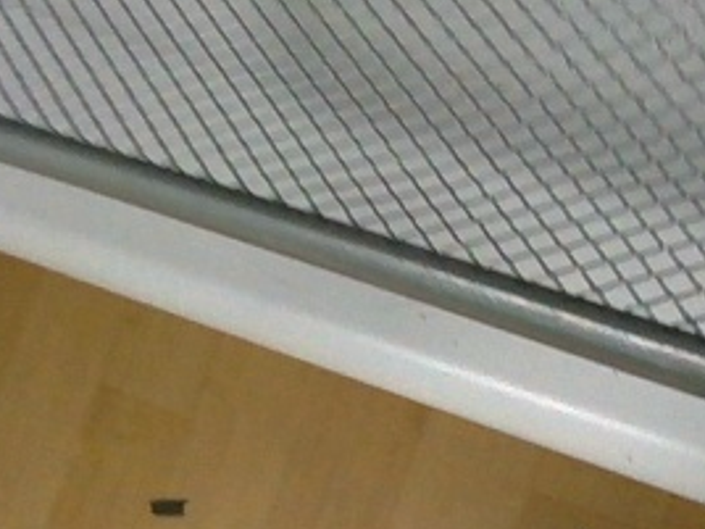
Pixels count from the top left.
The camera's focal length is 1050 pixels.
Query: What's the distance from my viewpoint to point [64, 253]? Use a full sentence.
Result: The distance between the camera and point [64, 253] comes out to 26.8 centimeters.
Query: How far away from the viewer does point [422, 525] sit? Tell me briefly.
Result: In camera coordinates, point [422, 525] has a depth of 101.2 centimeters.
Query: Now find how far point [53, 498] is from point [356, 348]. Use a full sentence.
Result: Point [53, 498] lies at a distance from point [356, 348] of about 102.2 centimeters.
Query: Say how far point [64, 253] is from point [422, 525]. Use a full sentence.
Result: The vector from point [64, 253] to point [422, 525] has a length of 80.0 centimeters.
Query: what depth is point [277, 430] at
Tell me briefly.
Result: The range from the camera to point [277, 430] is 109.6 centimeters.
